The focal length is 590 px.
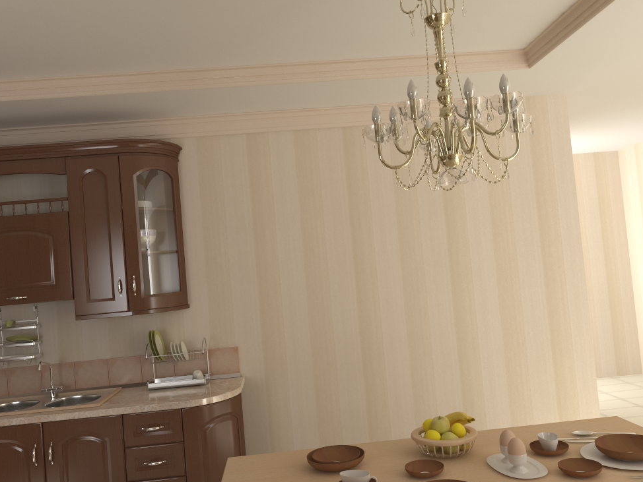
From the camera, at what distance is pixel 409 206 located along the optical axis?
382cm

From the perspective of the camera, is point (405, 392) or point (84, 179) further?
point (405, 392)

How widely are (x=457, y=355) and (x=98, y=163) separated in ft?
8.24

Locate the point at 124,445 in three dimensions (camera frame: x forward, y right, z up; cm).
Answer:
(305, -103, -107)

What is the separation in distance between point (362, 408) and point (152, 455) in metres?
1.33

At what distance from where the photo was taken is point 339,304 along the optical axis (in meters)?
3.76

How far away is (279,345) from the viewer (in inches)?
146

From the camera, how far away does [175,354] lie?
3464 millimetres

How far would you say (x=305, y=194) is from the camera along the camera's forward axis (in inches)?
149

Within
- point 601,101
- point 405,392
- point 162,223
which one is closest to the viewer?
point 162,223

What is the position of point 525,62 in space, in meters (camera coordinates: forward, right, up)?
(3.32, 1.15, 1.01)

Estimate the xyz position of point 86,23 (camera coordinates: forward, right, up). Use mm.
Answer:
(2499, -1008, 933)

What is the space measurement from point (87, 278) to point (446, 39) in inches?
93.9

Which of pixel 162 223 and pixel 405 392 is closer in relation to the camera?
pixel 162 223

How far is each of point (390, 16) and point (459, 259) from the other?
1.72 meters

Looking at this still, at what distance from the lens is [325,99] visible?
360cm

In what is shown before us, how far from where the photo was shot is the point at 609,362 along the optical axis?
21.2 ft

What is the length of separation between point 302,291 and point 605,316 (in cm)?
430

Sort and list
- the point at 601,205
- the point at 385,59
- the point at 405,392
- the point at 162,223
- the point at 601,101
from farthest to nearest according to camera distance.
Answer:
the point at 601,205
the point at 601,101
the point at 405,392
the point at 162,223
the point at 385,59

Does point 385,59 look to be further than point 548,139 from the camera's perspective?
No

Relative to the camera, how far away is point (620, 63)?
11.1 feet

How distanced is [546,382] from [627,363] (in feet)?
10.8

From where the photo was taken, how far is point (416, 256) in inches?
150
